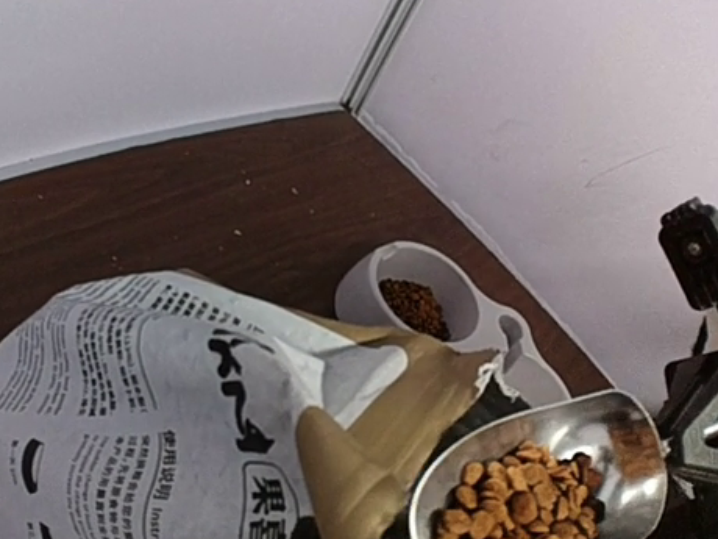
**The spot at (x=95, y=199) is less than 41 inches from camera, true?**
yes

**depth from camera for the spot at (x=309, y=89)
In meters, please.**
0.773 meters

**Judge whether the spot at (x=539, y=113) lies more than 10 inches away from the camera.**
yes

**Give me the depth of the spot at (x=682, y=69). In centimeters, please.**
53.7 centimeters

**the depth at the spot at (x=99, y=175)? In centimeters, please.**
50.9 centimeters

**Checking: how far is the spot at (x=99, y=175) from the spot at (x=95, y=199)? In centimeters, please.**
3.6 centimeters

